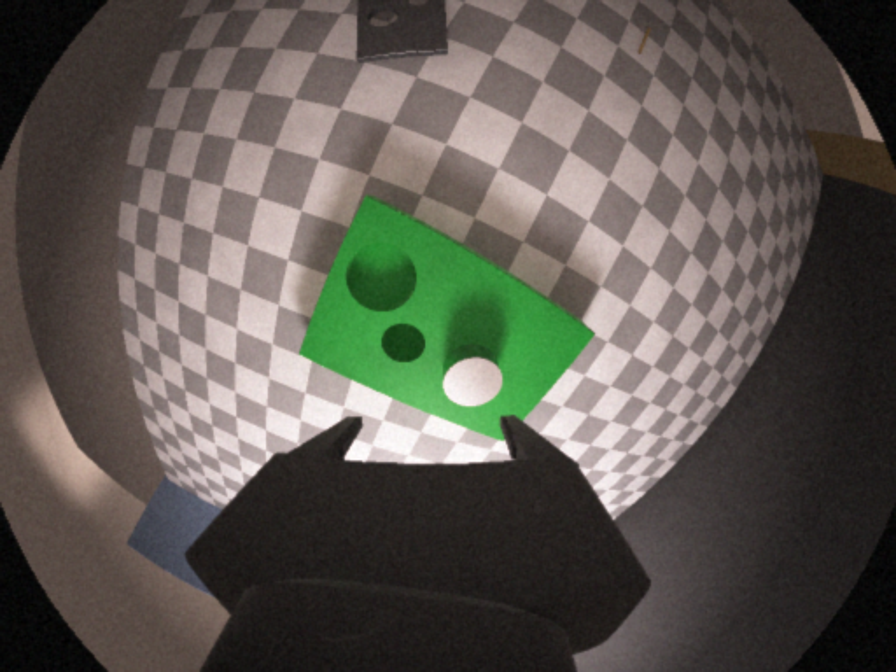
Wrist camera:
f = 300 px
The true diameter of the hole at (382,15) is 0.023 m.
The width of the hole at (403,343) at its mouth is 0.035 m.
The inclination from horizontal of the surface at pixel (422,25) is 0°.
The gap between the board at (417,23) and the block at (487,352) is 0.113 m.
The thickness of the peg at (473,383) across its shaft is 0.045 m.
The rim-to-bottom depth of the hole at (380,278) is 0.015 m.
